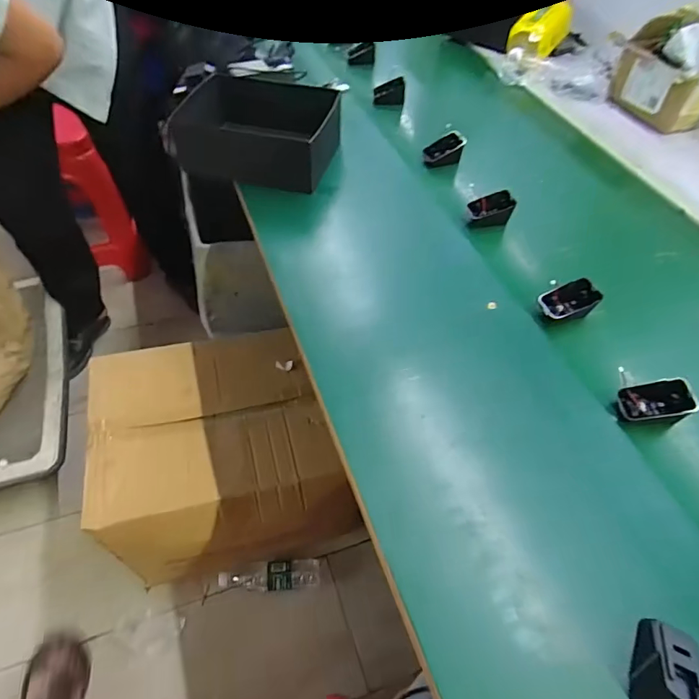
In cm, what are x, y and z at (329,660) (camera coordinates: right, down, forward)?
(-4.5, 70.1, 97.6)

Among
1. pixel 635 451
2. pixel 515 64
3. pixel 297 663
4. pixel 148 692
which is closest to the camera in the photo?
pixel 635 451

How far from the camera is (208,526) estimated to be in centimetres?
78.5

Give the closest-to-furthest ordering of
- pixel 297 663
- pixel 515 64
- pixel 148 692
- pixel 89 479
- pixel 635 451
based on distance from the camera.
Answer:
pixel 635 451 < pixel 89 479 < pixel 148 692 < pixel 297 663 < pixel 515 64

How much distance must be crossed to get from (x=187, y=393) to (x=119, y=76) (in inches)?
28.35

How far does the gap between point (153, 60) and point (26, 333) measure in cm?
72.1

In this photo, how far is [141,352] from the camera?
0.942 metres

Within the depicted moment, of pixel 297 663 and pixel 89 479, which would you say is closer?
pixel 89 479

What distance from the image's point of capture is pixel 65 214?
127.1cm

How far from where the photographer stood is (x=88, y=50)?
0.984 m

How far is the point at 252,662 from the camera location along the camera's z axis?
38.19 inches

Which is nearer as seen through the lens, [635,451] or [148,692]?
[635,451]

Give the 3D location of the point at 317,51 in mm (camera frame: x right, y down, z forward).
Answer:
(-75, -681, 1102)

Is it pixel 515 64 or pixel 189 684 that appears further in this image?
pixel 515 64

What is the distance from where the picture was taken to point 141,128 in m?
1.116

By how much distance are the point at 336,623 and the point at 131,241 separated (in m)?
1.346

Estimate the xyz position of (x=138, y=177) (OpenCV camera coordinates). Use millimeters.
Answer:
(-535, -429, 1180)

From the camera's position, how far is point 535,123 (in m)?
1.028

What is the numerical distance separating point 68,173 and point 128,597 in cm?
120.0

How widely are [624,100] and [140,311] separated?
1516mm

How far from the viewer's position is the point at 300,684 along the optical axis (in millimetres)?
954

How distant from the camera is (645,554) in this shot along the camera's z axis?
48.2cm

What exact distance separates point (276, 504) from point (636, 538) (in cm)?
55.4
